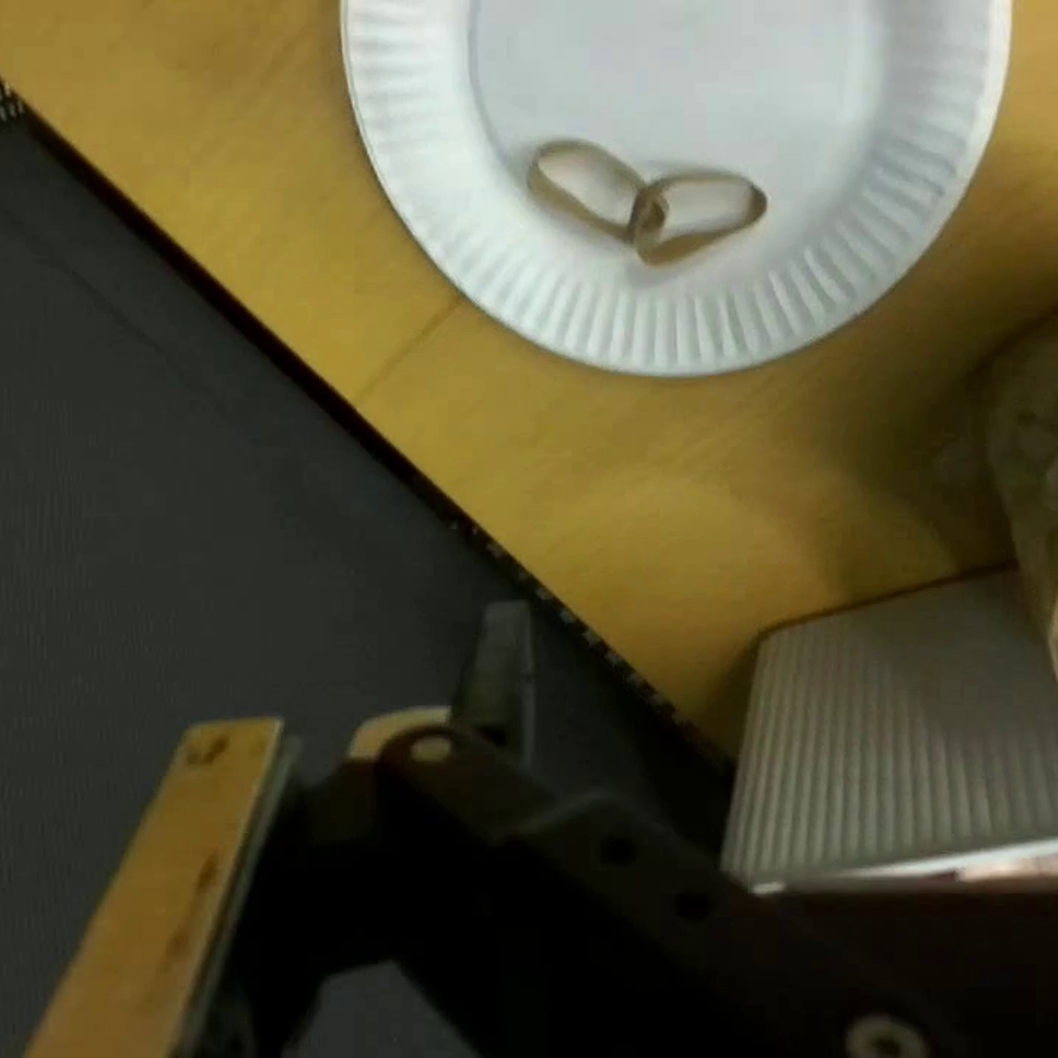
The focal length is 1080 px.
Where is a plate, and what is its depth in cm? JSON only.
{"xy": [675, 75], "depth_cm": 37.9}
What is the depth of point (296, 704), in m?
0.43
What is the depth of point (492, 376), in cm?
46.0
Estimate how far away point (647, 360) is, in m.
0.43
